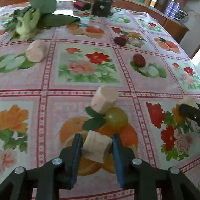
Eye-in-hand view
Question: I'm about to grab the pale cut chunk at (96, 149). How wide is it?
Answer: The pale cut chunk at (96, 149) is approximately 24 mm in width.

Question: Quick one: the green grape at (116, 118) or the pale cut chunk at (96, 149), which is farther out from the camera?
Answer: Comparing the green grape at (116, 118) and the pale cut chunk at (96, 149), the more distant object is the green grape.

